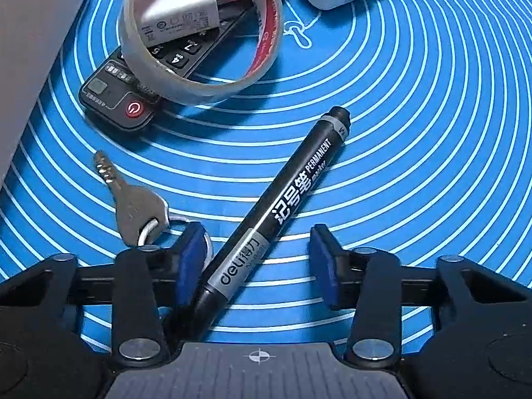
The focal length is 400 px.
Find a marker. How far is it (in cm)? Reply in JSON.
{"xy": [224, 276], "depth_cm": 14.5}
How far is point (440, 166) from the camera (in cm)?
18.8
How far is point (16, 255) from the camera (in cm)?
15.8
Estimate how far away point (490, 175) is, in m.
0.185
